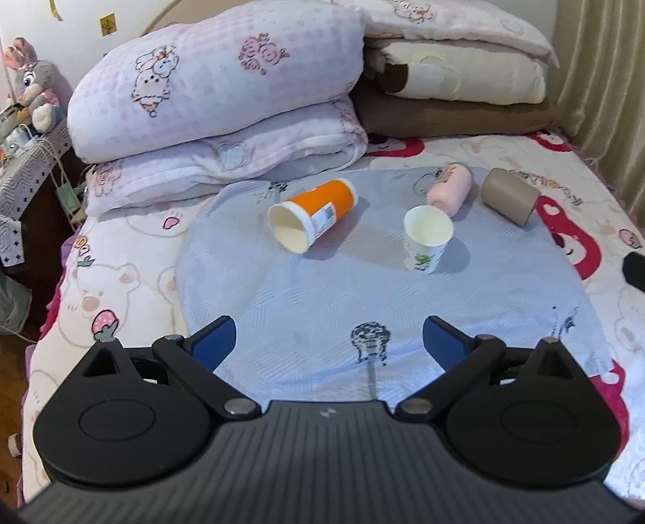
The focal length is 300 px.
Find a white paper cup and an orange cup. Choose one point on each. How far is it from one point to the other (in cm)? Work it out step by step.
White paper cup: pixel (428, 228), depth ≈ 38.1 cm
Orange cup: pixel (296, 221), depth ≈ 43.1 cm
Gap in the image plane ≈ 17.8 cm
Depth gap = 43.1 − 38.1 = 5.0 cm
Straight-line distance = √(gap in the image plane² + depth gap²) = √(17.8² + 5.0²) = 18.5 cm
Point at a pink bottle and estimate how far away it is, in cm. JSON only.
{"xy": [448, 193], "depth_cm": 45.9}
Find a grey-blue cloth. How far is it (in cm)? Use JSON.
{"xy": [312, 315], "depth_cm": 39.5}
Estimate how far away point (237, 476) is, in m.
0.040
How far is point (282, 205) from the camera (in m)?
0.420
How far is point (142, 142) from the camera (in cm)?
47.4
